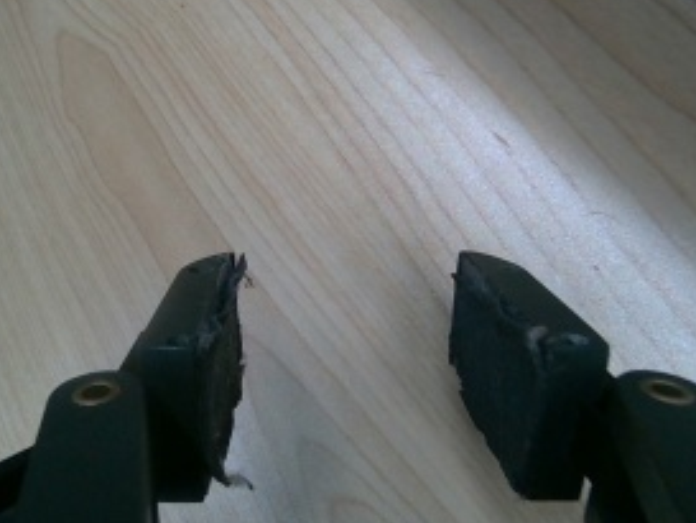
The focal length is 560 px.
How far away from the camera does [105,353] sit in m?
0.153

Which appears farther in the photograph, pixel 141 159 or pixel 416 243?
pixel 141 159

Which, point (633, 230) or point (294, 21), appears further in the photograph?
point (294, 21)

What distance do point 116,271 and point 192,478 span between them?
0.321ft

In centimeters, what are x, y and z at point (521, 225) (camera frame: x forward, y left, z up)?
(13.1, -3.9, 0.8)

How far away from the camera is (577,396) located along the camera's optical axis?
7.3 centimetres

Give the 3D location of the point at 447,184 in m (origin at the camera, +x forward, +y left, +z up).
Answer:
(0.137, -0.024, 0.019)

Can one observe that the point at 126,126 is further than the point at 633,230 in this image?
Yes

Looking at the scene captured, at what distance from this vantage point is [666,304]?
120 millimetres

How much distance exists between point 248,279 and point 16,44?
13.1cm

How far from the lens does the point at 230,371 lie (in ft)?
0.296

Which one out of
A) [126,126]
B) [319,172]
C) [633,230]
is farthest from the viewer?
[126,126]

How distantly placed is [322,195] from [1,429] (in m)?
0.119

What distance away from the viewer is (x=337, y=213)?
0.469 ft

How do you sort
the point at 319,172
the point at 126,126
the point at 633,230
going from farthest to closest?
the point at 126,126
the point at 319,172
the point at 633,230

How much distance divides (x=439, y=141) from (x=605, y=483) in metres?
0.091

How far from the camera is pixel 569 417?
0.244 feet

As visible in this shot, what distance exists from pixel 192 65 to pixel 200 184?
0.039 m

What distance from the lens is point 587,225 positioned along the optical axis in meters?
0.127

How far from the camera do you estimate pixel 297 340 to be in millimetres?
139

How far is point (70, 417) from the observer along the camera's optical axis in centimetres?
6.3

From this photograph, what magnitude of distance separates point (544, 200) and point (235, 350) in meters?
0.079

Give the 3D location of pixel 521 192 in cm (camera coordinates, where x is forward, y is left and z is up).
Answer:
(13.3, -4.0, 1.6)
